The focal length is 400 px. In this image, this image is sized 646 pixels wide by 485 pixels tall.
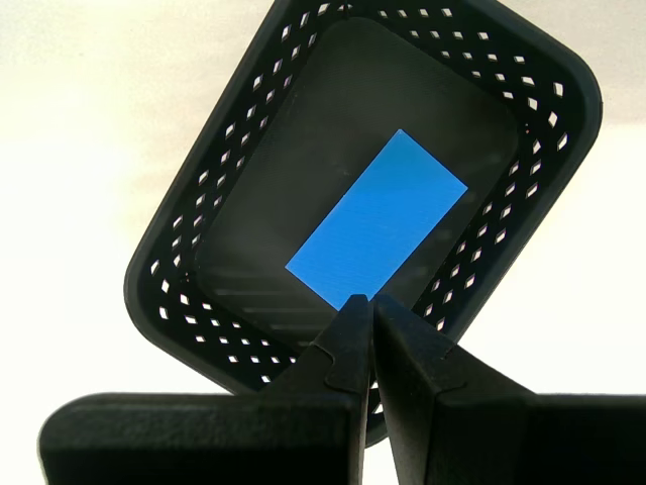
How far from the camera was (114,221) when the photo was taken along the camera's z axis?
0.256 metres

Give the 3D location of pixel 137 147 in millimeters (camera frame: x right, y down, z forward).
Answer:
(-119, -61, 254)

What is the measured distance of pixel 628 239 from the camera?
263mm

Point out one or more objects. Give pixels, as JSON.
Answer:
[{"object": "blue block", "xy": [379, 221]}]

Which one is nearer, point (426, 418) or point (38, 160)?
point (426, 418)

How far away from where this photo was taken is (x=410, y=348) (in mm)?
71

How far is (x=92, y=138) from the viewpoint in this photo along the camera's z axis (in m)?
0.252

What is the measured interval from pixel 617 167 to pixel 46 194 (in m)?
0.370

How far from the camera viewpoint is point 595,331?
26.7cm

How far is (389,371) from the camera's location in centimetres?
8.2

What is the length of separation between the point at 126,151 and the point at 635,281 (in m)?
0.349

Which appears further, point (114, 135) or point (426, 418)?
point (114, 135)

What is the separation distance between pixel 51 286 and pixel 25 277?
0.017 metres

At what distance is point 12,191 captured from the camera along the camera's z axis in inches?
9.90

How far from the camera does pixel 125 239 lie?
25.7 centimetres

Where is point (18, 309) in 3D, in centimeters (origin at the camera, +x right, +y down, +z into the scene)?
(-19.8, 4.4, 25.6)

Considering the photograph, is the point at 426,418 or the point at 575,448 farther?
the point at 426,418

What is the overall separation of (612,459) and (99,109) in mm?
293
